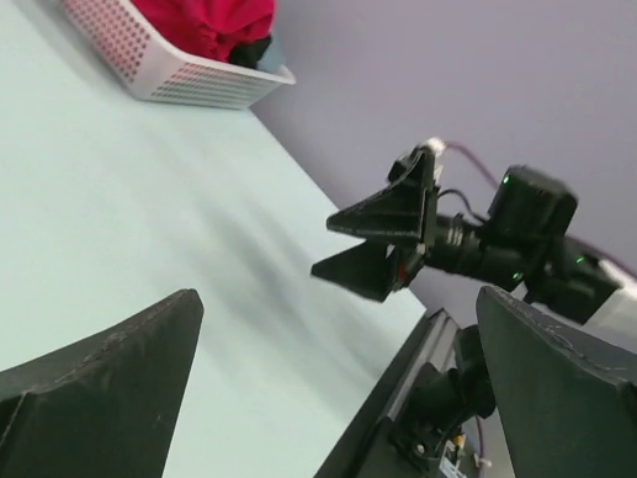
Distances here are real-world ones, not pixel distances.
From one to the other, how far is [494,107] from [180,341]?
0.774m

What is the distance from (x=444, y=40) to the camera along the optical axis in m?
0.799

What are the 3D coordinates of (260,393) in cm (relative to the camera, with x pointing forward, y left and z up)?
(44.7, 5.4, -14.3)

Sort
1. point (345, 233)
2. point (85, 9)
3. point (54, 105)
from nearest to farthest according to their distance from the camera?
point (345, 233) < point (54, 105) < point (85, 9)

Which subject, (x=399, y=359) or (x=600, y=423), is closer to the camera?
(x=600, y=423)

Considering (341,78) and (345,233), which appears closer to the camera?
(345,233)

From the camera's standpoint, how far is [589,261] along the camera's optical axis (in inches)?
18.69

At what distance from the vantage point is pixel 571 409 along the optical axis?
0.088m

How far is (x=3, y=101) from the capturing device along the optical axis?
475 mm

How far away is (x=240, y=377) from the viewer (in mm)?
443

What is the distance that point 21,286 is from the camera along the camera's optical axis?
0.357 metres

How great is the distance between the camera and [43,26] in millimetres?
618

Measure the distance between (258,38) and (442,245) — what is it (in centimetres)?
49.2

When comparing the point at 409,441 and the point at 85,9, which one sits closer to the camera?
the point at 409,441

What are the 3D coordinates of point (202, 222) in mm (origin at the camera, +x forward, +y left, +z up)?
(565, 135, 20)

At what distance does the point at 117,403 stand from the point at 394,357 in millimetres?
597

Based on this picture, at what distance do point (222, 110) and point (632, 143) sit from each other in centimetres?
66.1

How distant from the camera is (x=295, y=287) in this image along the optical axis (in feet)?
1.996

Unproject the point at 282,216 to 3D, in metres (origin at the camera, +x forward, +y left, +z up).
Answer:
(0.712, 0.053, 0.035)

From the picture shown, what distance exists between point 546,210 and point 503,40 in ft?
1.505

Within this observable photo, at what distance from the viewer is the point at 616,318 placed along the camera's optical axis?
0.481m

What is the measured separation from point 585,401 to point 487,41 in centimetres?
80.9

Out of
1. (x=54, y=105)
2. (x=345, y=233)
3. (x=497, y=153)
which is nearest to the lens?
(x=345, y=233)
